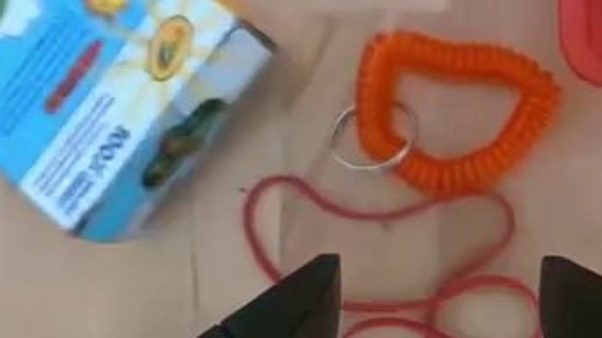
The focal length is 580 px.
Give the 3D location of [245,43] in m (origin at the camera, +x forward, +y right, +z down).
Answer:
(0.148, -0.013, -0.031)

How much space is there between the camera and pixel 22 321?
0.641 feet

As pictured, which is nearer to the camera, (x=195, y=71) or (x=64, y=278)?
(x=195, y=71)

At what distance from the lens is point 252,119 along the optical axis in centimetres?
17.5

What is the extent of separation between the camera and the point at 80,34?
0.525 feet

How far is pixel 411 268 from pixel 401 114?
0.142 ft

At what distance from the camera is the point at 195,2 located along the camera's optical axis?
0.151 metres

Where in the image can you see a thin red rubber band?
(402, 308)

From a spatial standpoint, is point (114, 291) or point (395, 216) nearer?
point (395, 216)

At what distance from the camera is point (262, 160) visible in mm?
173

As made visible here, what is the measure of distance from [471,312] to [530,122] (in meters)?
0.054

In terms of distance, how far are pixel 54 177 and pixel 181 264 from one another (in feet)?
0.140

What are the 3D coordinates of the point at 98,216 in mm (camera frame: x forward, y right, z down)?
(159, -51, 12)

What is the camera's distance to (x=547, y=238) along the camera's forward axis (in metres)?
0.148

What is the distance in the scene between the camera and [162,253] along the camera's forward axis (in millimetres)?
182

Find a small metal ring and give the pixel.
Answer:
[411,142]

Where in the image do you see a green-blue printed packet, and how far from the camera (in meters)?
[55,53], 0.162 meters

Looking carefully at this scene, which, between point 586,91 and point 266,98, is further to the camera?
point 266,98

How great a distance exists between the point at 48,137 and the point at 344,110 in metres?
0.078

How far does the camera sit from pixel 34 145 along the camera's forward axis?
163 mm
